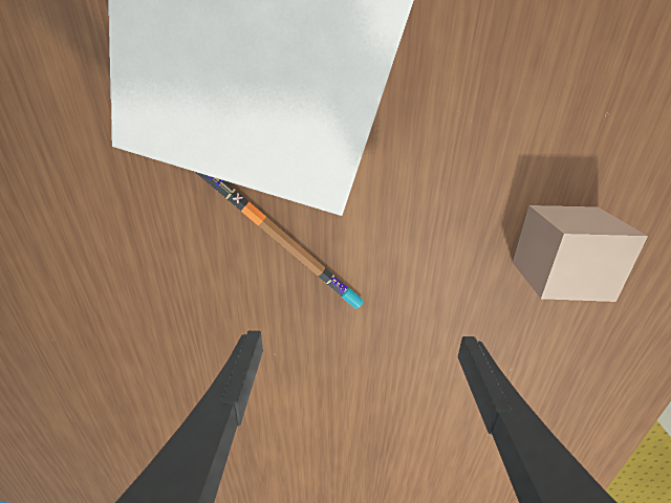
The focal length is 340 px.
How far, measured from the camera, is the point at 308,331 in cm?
24.0

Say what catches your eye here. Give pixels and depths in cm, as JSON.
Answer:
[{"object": "pencil", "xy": [283, 239], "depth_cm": 19.8}, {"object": "cube", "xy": [577, 253], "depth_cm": 15.8}, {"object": "box", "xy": [254, 88], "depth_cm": 9.7}]

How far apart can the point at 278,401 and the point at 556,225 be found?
234mm

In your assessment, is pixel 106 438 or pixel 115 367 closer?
pixel 115 367

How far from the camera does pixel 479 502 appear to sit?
1.079 ft

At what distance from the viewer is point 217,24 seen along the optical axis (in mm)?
90

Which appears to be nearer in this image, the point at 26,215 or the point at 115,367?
the point at 26,215

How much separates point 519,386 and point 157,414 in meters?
0.297

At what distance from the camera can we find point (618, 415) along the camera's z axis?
0.260 metres

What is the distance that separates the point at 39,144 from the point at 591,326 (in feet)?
1.149

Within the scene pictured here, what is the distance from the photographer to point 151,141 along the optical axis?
0.106m

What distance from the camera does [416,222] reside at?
0.195 metres

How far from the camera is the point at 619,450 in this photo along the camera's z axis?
27.9 cm

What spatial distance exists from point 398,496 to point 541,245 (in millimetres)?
294

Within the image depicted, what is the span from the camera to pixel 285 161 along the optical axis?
0.349ft

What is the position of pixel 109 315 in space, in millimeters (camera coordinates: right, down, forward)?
(-163, 46, 244)

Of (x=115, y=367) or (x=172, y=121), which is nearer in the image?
(x=172, y=121)

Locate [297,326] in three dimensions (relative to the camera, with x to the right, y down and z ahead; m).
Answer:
(-0.027, 0.053, 0.238)
